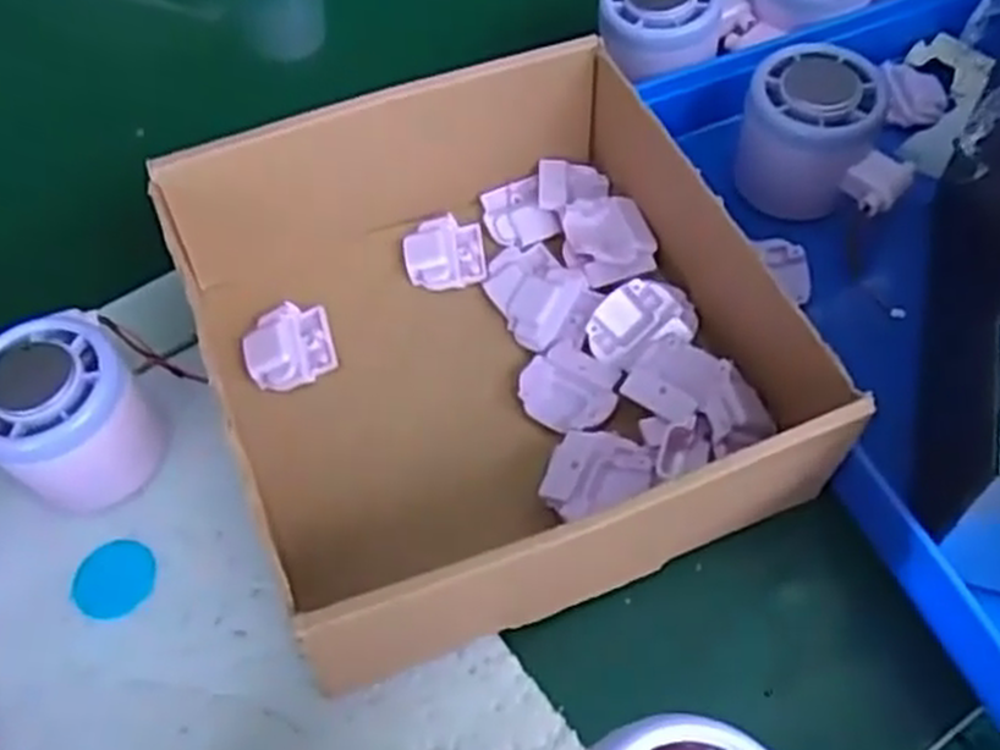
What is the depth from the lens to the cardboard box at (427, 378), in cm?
36.9
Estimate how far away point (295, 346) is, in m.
0.388
